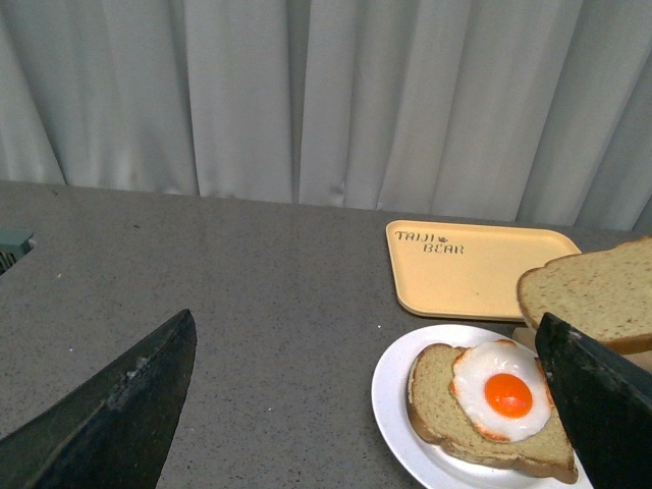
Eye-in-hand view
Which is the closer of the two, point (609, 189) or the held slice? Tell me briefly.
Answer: The held slice is nearer.
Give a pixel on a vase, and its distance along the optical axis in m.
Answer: I don't see the vase anywhere in the frame.
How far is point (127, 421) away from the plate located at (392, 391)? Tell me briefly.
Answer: approx 0.355m
